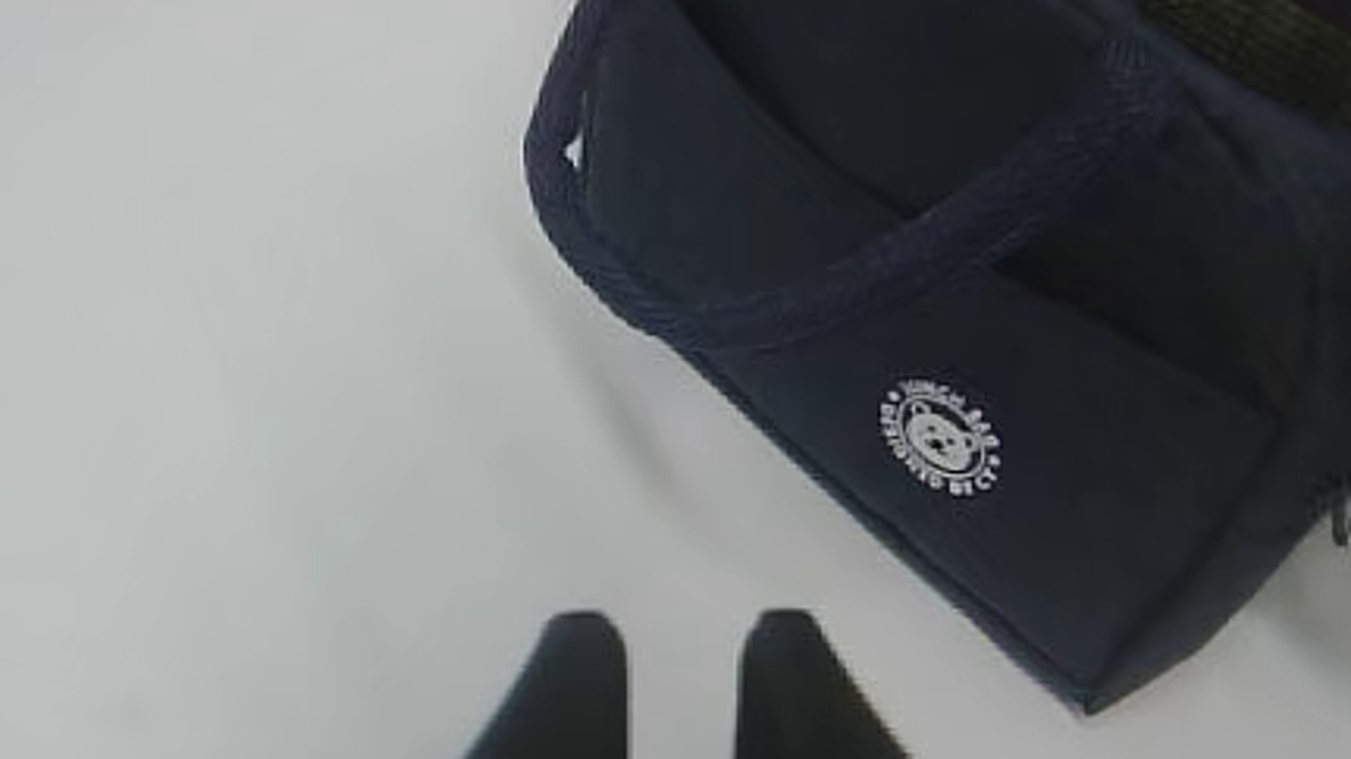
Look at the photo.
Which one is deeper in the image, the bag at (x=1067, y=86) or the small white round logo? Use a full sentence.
In terms of distance to the camera, between the small white round logo and the bag at (x=1067, y=86) the larger belongs to the small white round logo.
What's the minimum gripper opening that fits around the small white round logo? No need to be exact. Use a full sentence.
Side to side, the width of the small white round logo is about 34 mm.
